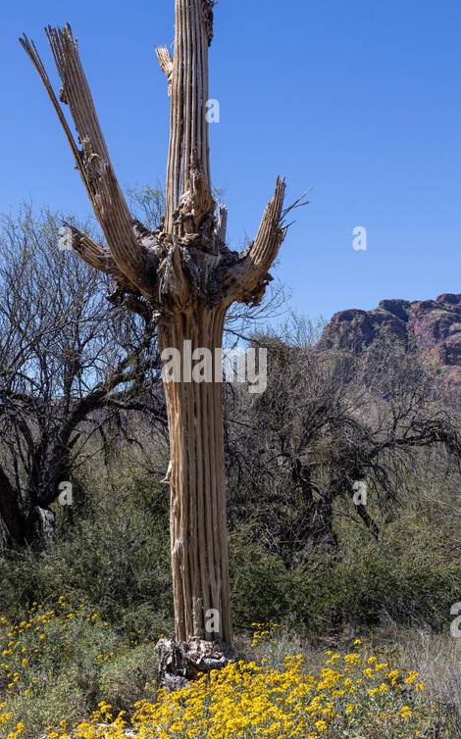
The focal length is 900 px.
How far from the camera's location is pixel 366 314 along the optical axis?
208ft

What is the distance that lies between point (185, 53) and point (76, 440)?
599 centimetres

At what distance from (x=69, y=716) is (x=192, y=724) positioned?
2.42m

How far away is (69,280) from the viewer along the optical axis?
1198cm

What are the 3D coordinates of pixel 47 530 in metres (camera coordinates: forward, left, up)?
(10.79, 2.22, -1.96)

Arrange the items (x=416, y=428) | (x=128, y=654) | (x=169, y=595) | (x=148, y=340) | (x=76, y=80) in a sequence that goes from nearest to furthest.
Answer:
1. (x=76, y=80)
2. (x=128, y=654)
3. (x=169, y=595)
4. (x=148, y=340)
5. (x=416, y=428)

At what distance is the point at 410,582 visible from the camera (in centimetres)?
1087

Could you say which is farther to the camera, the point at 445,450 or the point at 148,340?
the point at 445,450

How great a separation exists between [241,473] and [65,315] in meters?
3.25

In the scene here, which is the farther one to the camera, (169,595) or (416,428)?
(416,428)

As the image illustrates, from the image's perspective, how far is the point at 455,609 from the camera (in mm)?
10519

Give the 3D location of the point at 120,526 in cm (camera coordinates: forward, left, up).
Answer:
(1043, 129, -184)

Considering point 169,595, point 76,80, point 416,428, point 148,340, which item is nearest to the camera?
point 76,80

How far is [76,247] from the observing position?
270 inches

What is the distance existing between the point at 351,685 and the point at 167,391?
114 inches

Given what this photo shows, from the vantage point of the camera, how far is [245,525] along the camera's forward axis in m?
11.4

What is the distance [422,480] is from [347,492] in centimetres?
144

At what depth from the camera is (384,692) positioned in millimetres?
4897

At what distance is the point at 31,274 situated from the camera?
1191cm

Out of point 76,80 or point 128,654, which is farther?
point 128,654

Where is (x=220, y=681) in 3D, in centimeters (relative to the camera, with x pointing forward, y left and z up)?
(576, 7, -203)

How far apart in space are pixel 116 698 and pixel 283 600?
328 centimetres

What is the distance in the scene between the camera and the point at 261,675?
18.0 ft
